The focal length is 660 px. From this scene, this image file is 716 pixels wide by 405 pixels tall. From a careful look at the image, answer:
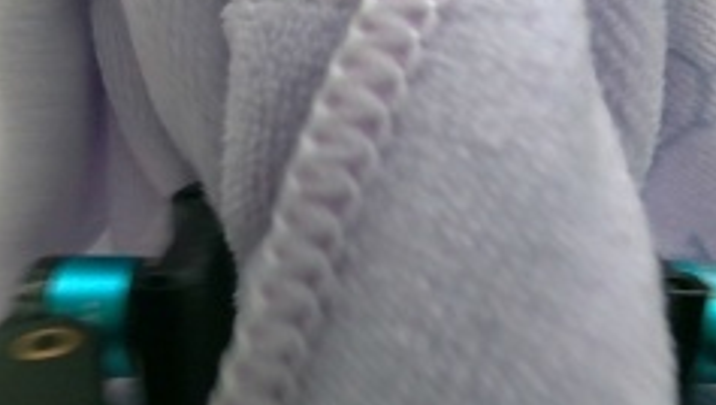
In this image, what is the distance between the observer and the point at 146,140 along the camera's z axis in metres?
0.102

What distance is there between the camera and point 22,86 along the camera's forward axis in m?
0.095

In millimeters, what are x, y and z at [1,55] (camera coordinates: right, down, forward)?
(-54, -22, 96)

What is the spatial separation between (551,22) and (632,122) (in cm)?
2.4

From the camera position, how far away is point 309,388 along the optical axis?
0.056 m

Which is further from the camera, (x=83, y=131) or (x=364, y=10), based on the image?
(x=83, y=131)

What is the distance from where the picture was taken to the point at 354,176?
5.7 centimetres

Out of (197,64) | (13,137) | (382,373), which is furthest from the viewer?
(13,137)

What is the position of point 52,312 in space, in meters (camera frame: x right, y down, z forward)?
(-0.035, 0.013, 0.074)

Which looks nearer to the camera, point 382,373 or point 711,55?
point 382,373

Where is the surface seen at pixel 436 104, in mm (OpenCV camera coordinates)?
(7, -9, 58)

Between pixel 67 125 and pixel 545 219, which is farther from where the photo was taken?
pixel 67 125

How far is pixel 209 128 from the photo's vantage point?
0.081 meters

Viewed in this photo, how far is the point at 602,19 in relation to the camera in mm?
78

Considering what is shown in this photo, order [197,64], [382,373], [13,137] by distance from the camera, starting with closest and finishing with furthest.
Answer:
[382,373] → [197,64] → [13,137]

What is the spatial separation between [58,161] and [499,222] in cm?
7.8

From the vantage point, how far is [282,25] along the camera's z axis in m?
0.066

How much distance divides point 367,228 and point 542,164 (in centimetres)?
1.6

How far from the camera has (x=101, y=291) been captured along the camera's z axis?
0.075m

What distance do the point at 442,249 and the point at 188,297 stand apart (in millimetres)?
32

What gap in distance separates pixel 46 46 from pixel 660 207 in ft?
0.336

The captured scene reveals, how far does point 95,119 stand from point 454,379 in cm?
7.8

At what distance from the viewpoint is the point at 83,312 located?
74 mm
